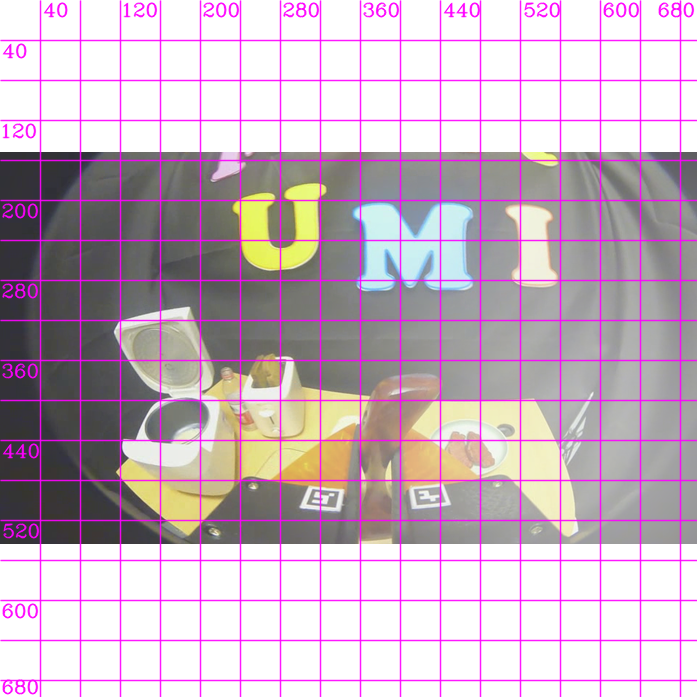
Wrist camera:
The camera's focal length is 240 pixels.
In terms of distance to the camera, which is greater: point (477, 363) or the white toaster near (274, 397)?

Point (477, 363).

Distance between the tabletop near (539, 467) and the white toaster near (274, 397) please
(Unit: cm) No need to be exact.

About 64 cm.

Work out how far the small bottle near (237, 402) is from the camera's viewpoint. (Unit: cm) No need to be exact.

About 54 cm.

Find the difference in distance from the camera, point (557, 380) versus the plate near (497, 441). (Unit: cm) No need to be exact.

About 12 cm.

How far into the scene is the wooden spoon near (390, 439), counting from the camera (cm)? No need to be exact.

About 10 cm.

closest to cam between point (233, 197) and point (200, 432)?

Point (200, 432).

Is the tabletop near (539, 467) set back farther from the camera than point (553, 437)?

No.

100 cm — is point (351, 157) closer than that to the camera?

Yes.

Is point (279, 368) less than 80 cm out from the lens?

Yes.

